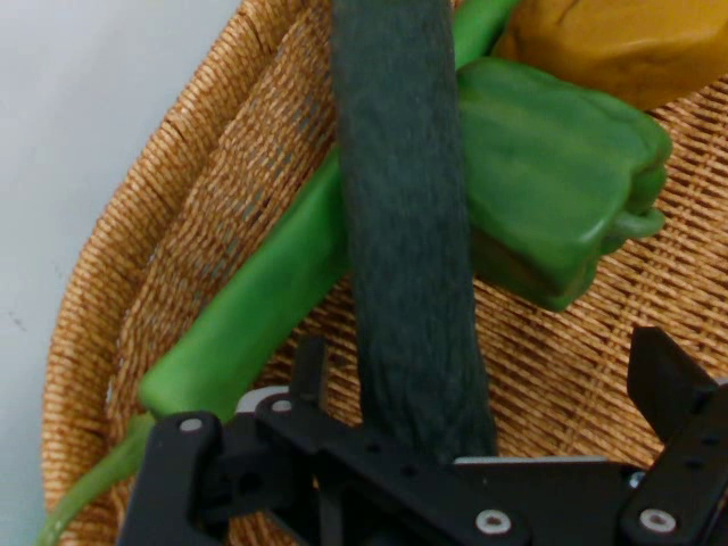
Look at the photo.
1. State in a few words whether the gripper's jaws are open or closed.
Open
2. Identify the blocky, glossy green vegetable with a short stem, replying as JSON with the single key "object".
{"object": "green bell pepper"}
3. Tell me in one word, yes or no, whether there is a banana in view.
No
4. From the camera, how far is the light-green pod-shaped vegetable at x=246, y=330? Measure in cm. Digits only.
22.3
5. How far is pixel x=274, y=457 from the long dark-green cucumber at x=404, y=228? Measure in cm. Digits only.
7.9
